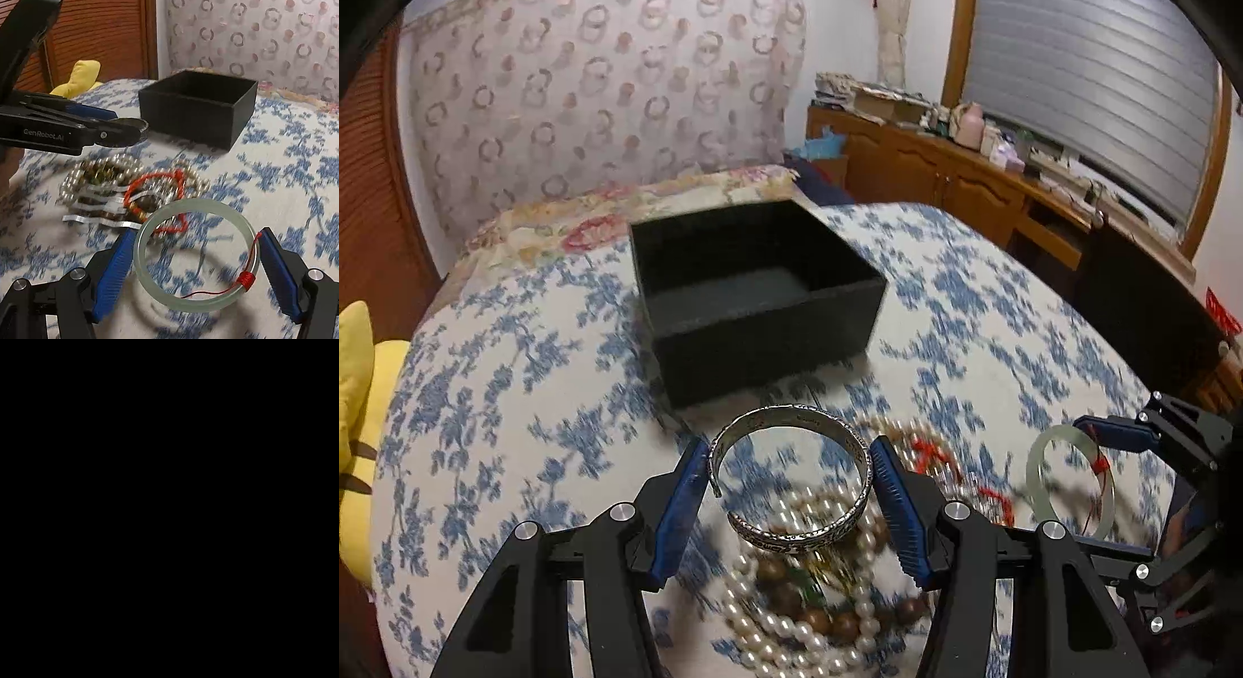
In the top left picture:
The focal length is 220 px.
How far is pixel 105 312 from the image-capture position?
6.3 cm

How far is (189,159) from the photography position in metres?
0.237

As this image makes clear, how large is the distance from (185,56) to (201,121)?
2222mm

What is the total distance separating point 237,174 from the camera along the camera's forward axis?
0.696 feet

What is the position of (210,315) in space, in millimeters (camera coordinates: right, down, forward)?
(23, 92, 111)

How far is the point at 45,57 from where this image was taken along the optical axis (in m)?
0.734

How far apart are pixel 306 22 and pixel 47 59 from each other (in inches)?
78.65

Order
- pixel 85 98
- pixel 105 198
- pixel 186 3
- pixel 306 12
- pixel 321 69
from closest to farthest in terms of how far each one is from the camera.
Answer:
1. pixel 105 198
2. pixel 85 98
3. pixel 306 12
4. pixel 321 69
5. pixel 186 3

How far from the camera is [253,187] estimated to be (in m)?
0.195

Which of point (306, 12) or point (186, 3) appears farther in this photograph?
point (186, 3)

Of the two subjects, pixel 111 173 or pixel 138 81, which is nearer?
pixel 111 173

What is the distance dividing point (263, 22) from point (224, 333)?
2192mm

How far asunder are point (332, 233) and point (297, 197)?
2.02 inches

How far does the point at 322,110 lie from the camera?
0.986 meters

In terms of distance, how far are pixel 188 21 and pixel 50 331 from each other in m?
2.421

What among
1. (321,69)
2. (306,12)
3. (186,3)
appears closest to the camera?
(306,12)

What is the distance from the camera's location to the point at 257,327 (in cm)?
9.9

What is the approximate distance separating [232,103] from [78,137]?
26.9 cm

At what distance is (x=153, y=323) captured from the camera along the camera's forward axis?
11.0 centimetres

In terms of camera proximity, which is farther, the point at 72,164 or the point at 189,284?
the point at 72,164

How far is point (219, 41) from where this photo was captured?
1.842 meters

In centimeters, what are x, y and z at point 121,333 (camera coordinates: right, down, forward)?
(-3.5, 10.2, 10.5)

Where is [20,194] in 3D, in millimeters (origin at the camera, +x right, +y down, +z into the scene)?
(-182, 28, 214)
